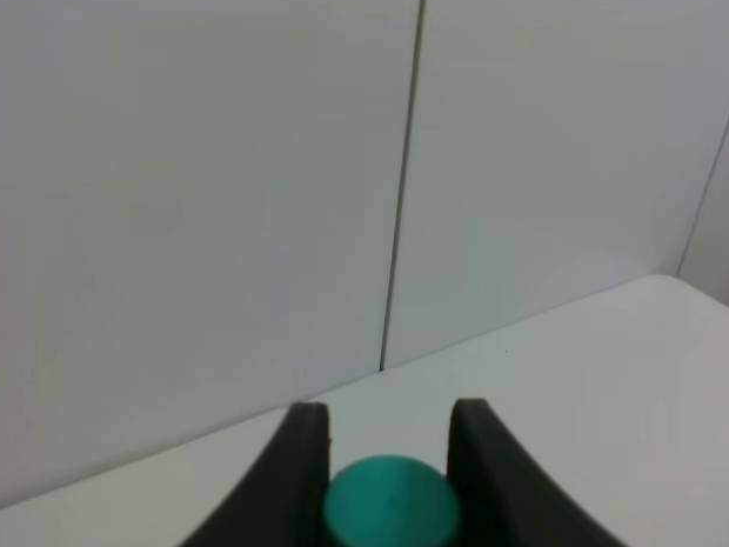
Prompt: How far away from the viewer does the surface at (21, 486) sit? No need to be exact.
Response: 18 in

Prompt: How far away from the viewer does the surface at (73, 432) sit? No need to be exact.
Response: 18 in

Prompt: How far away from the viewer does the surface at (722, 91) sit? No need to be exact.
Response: 26 in

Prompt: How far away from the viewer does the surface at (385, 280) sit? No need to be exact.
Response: 21 in

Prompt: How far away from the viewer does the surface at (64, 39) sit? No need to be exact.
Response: 13 in

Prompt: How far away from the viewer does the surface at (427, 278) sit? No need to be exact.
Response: 23 in

